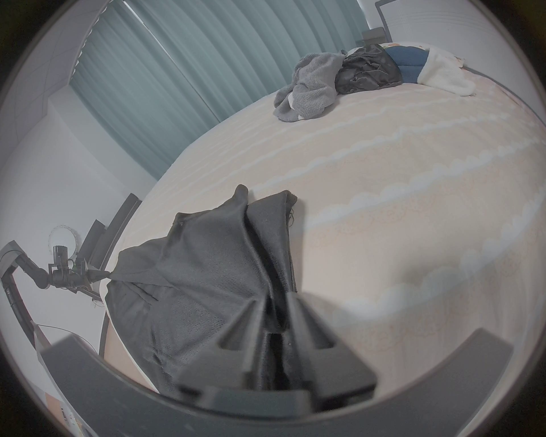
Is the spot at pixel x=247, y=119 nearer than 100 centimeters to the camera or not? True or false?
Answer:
true
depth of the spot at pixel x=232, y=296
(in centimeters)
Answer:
13.3
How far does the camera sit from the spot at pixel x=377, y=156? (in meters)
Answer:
0.128
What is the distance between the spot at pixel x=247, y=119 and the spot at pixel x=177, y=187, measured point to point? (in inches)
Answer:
16.3
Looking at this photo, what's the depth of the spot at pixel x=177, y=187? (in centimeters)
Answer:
45.4
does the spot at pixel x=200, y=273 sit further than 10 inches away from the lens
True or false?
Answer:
false
